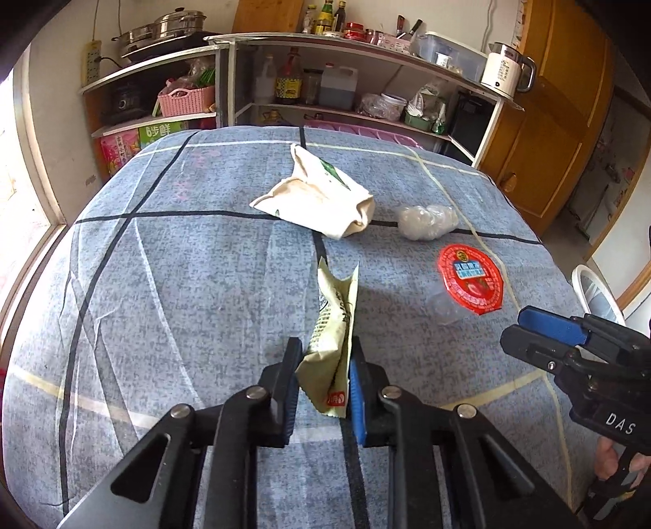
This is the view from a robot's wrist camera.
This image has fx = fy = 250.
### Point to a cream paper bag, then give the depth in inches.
x=317, y=200, 7.0 inches

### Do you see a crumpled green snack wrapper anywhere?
Yes

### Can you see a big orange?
No

